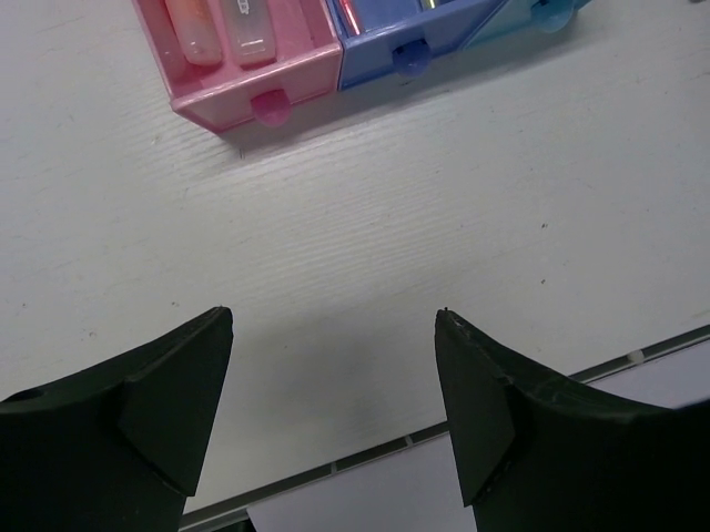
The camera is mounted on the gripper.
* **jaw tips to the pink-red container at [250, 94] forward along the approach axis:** 10.6cm
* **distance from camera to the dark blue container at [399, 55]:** 21.2cm
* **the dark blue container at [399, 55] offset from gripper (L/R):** Right 3.0cm
